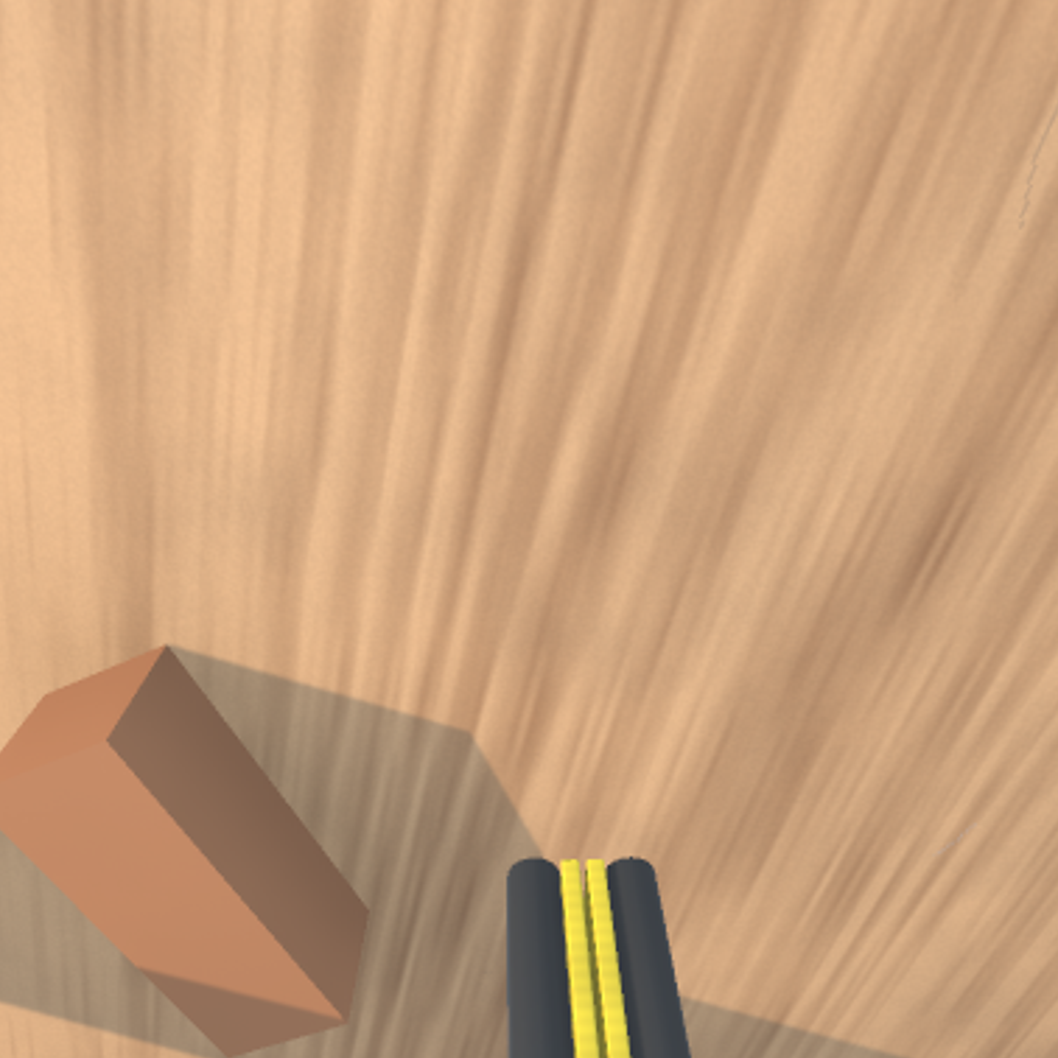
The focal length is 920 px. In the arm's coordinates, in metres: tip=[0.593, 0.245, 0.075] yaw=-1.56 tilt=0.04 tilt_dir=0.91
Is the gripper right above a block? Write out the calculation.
Block: at (180, 852)
Spot straight below the gripper: (563, 665)
Error right in the picture ≈ -0.061 m
Error up in the picture ≈ -0.019 m
Picture right, in the arm's axes = (cos(yaw), sin(yaw)) = (cos(-1.56), sin(-1.56)) = (0.011, -1.000)
Picture up, in the arm's axes = (-sin(yaw), cos(yaw)) = (1.000, 0.011)
Move = error right × picture right + error up × picture up = -0.061 × (0.011, -1.000) + (-0.019) × (1.000, 0.011) = (-0.020, 0.061) m
New position = tip + move = (0.593, 0.245) + (-0.020, 0.061) = (0.573, 0.306) m
Distance to move = √((-0.020)² + 0.061²) = 0.064 m
Lined up (within 0.02 m)? 0.064 ≥ 0.02, so no
